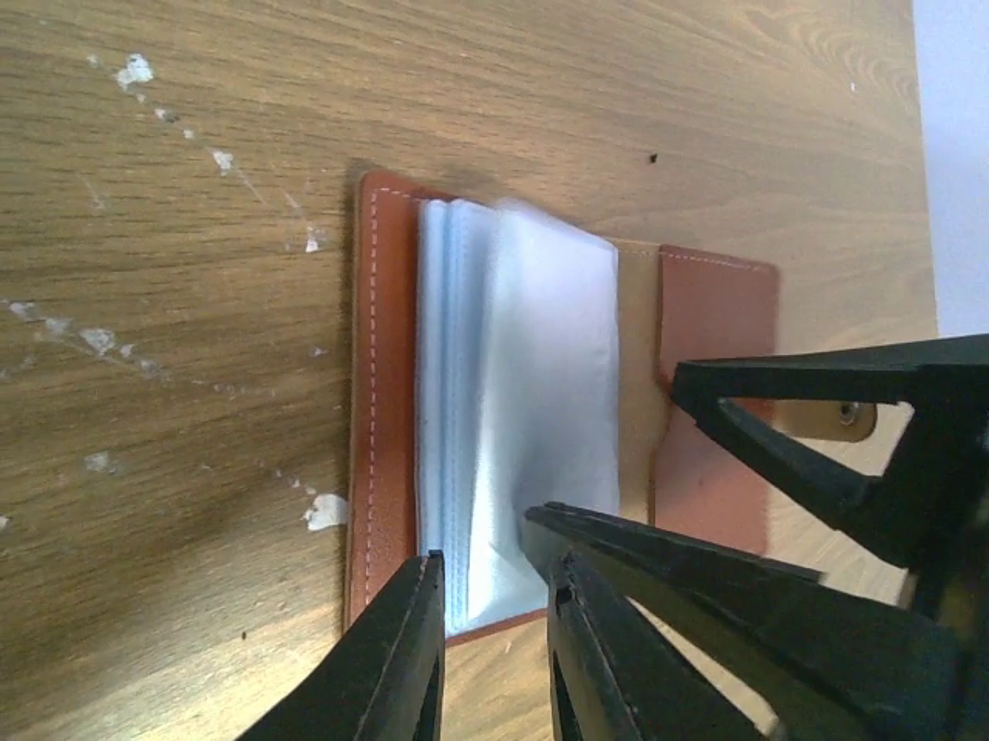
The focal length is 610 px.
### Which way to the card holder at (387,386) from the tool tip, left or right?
Left

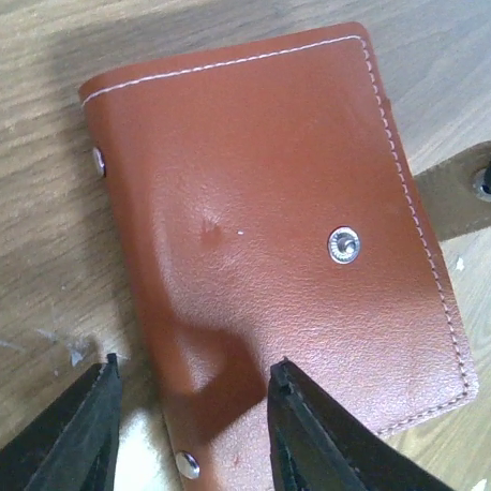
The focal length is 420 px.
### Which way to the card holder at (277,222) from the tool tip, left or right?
Right

